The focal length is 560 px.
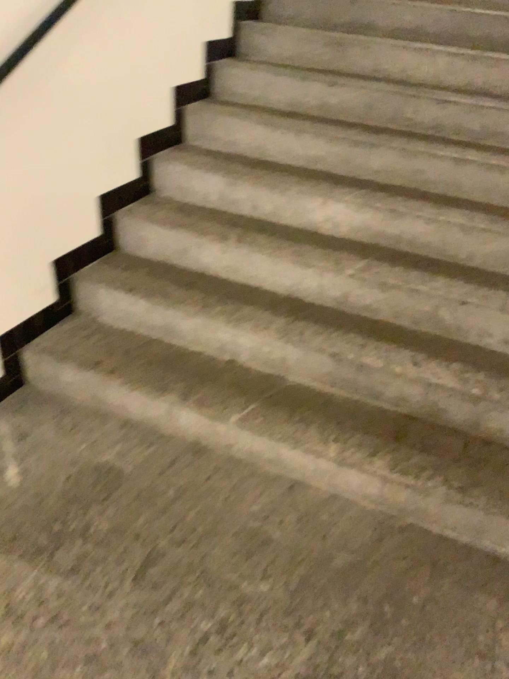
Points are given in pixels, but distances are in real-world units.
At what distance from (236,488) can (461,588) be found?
0.70m

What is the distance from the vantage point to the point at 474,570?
1.58 metres

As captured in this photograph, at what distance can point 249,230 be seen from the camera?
231 cm

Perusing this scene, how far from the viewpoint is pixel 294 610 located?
4.69ft

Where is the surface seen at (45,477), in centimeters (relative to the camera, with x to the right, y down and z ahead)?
(-65, 45, 174)

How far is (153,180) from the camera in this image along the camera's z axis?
2500 millimetres

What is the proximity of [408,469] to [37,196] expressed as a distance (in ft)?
4.88

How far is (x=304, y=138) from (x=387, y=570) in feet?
5.91

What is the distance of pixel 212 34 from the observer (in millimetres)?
2811

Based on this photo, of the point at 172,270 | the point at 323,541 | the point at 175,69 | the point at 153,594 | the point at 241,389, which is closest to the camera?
the point at 153,594

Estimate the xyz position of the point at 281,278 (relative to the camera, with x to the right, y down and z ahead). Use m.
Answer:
(0.11, -0.21, 2.14)

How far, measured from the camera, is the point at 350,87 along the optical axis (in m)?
2.70

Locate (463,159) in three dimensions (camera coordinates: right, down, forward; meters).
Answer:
(0.89, -0.73, 2.35)

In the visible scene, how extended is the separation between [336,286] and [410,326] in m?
0.31

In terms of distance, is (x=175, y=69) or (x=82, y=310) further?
(x=175, y=69)

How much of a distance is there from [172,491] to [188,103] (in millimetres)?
1852

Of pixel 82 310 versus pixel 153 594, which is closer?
pixel 153 594

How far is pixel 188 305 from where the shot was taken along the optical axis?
2.08 meters

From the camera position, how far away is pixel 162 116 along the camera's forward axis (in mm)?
2480

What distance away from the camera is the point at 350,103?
262cm

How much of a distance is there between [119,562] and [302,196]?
1.54 metres

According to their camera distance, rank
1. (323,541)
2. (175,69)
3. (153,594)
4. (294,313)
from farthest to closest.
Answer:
1. (175,69)
2. (294,313)
3. (323,541)
4. (153,594)
